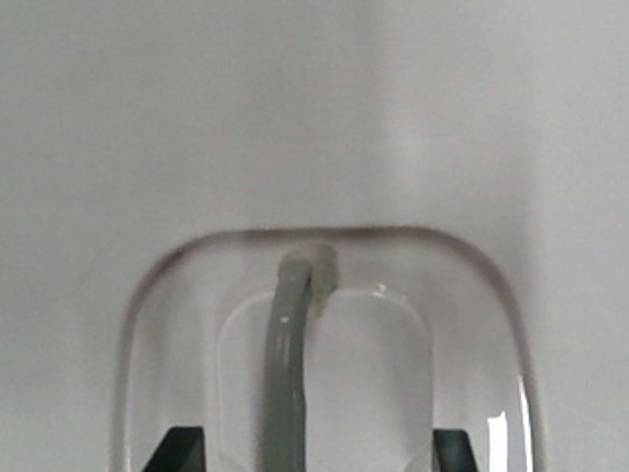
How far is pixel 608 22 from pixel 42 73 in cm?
12.4

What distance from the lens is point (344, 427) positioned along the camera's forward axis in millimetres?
172

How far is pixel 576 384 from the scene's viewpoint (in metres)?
0.167

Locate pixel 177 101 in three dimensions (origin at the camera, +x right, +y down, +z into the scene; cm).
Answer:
(-3.0, -3.0, 16.8)

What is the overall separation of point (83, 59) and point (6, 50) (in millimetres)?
17

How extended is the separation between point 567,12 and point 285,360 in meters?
0.097

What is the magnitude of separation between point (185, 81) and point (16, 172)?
4.3 cm

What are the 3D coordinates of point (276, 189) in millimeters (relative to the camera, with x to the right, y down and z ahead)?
(-8, -10, 168)

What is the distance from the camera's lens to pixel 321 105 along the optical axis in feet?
0.544

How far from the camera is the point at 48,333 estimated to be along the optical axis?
17.5 cm

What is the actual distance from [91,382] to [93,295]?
20 millimetres

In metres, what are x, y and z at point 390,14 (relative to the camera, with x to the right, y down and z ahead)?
(0.017, -0.048, 0.163)

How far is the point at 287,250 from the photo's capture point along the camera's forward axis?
0.559ft

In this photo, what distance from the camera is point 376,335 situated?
0.558 feet

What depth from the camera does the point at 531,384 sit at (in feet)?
0.552

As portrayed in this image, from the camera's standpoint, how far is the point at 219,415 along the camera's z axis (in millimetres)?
176

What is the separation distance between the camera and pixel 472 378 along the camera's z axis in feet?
0.555
